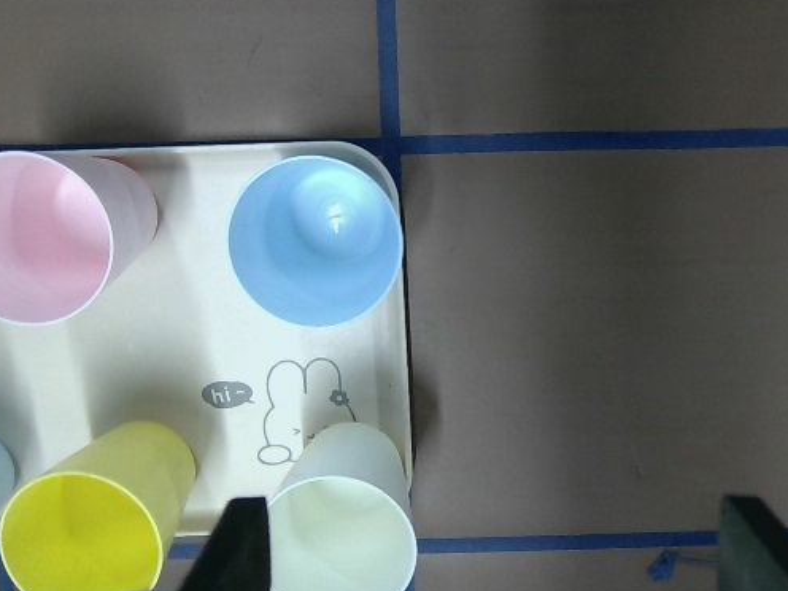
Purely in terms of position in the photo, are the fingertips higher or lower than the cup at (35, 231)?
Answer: Lower
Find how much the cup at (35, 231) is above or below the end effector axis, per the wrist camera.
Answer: Up 0.041 metres
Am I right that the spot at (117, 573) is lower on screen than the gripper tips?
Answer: Yes
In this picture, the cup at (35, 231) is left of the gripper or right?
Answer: Left
